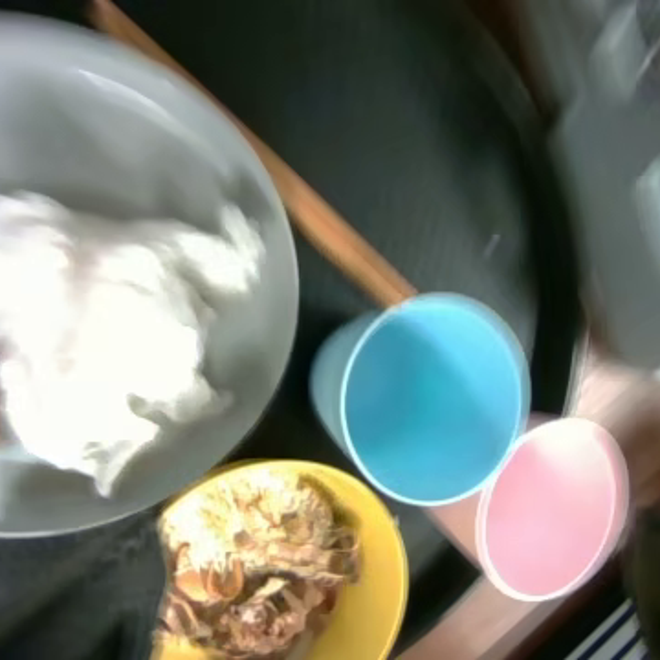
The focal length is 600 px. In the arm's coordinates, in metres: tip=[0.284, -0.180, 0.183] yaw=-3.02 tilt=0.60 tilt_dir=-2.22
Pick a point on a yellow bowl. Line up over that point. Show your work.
Yellow bowl: at (384, 598)
Going straight down, the gripper lands at: (218, 391)
Gap right in the image ≈ 0.069 m
Gap up in the image ≈ -0.095 m
Image right, in the arm's axes = (cos(yaw), sin(yaw)) = (cos(-3.02), sin(-3.02)) = (-0.993, -0.121)
Image up, in the arm's axes = (-sin(yaw), cos(yaw)) = (0.121, -0.993)
Move = gap right × image right + gap up × image up = 0.069 × (-0.993, -0.121) + (-0.095) × (0.121, -0.993) = (-0.080, 0.086) m
Goal = tip + move = (0.284, -0.180) + (-0.080, 0.086) = (0.204, -0.094) m
Length of the move = √((-0.080)² + 0.086²) = 0.117 m
Lined up to begin with (within 0.02 m)? 0.117 ≥ 0.02, so no
